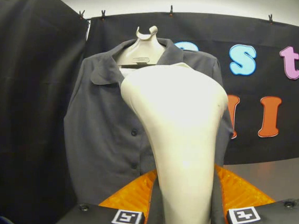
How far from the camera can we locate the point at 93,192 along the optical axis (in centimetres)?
43.4

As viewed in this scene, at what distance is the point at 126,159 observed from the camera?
1.364 feet

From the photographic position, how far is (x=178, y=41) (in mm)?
1129

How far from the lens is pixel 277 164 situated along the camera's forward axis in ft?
1.633

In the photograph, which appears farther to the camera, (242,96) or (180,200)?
(242,96)

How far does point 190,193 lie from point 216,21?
4.515 ft

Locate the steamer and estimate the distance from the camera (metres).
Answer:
(180, 131), 0.119 metres

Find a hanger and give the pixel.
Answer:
(142,50)

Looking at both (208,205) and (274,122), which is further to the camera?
(274,122)

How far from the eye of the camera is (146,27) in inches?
46.85

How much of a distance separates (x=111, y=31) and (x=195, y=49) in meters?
0.719

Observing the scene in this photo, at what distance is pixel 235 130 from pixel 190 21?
0.996 metres

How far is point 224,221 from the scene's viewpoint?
6.4 centimetres

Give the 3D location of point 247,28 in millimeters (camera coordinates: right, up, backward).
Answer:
(724, 742, -1009)

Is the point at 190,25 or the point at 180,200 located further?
the point at 190,25

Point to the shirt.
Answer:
[104, 131]

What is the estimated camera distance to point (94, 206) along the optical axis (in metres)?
0.078

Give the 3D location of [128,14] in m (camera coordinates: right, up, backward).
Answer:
(-0.234, 0.933, -1.242)

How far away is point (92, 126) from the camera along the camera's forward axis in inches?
17.61

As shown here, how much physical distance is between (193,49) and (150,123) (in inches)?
44.87
